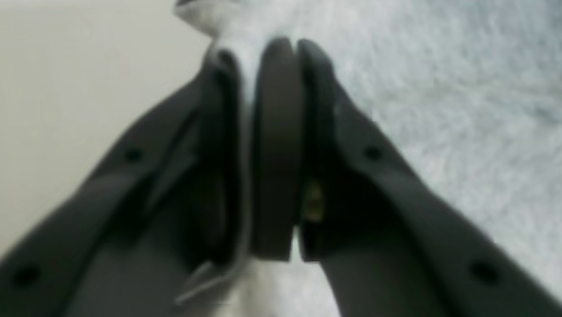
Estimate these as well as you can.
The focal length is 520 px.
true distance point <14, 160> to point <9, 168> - 0.3cm.
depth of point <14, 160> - 18.3cm.
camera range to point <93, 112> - 18.4cm.
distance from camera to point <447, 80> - 17.8cm.
